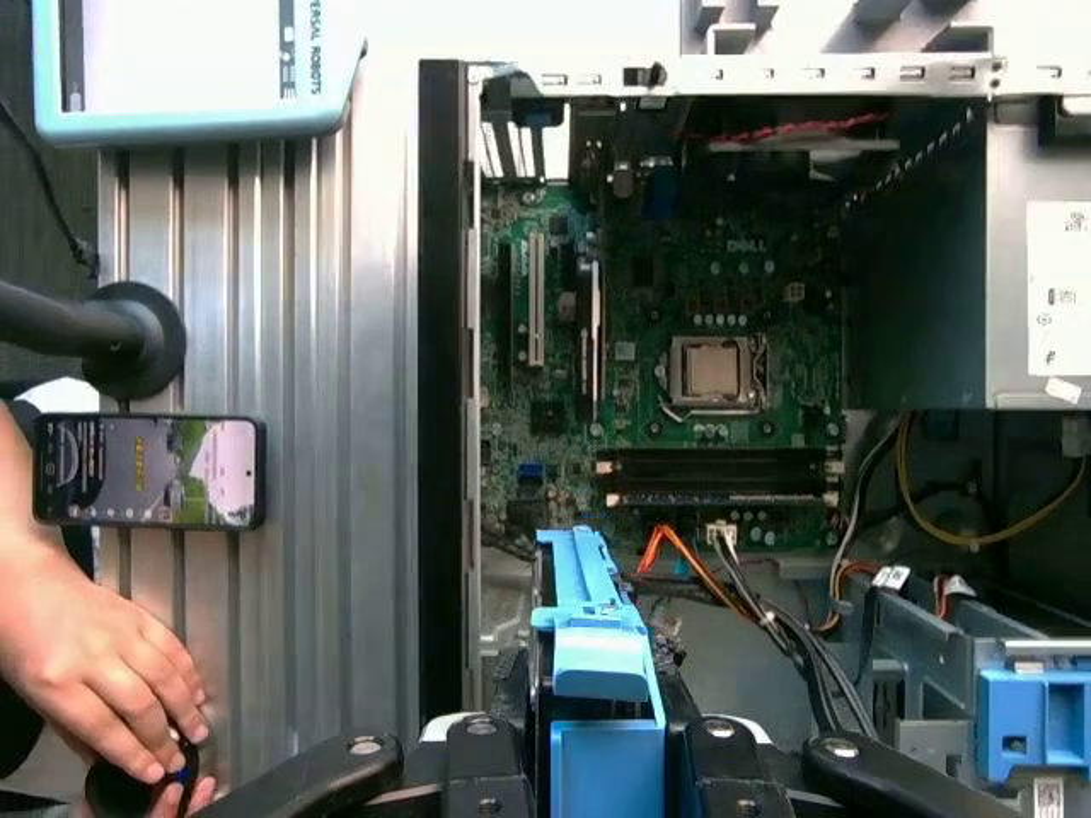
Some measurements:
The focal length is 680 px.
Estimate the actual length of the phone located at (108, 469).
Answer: I make the phone located at (108, 469) about 16.3 cm.
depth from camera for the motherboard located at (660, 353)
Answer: About 44.9 cm from the camera.
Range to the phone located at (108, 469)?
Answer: Looks like 46.2 cm.
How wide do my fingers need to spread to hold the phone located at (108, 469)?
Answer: I'd put it at 7.7 cm.
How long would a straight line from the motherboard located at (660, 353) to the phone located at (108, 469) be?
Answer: Somewhere around 38.7 cm.
